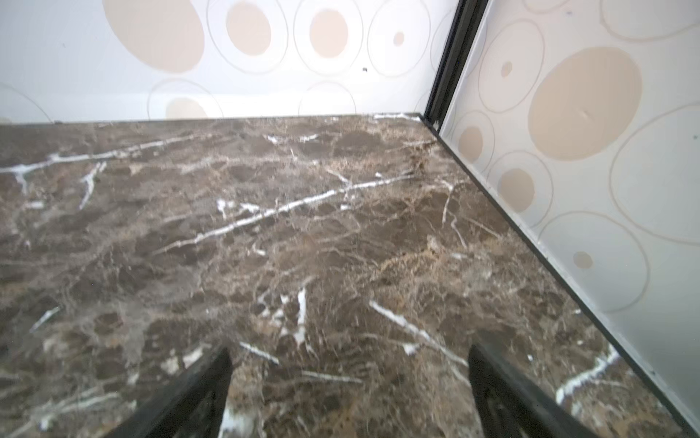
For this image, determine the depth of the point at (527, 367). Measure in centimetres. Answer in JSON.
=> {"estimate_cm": 17.4}
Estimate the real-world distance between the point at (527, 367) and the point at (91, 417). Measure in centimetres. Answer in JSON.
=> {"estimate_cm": 27.4}
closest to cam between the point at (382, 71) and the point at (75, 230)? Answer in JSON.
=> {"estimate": "point at (75, 230)"}
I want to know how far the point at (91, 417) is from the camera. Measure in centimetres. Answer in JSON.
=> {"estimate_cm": 13.7}
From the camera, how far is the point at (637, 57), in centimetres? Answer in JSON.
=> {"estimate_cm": 21.2}
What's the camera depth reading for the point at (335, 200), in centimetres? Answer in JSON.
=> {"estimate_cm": 26.8}
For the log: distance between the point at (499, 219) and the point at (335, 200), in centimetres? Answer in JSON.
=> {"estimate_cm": 18.1}
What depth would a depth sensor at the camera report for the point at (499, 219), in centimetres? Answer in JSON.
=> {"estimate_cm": 27.0}
